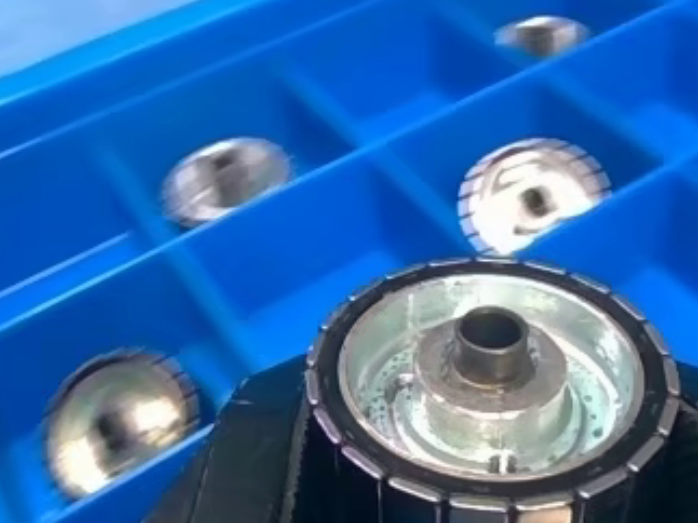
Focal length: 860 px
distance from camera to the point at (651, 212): 212 millimetres
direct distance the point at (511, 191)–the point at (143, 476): 116 millimetres
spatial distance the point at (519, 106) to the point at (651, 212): 49 millimetres
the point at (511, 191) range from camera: 221 millimetres
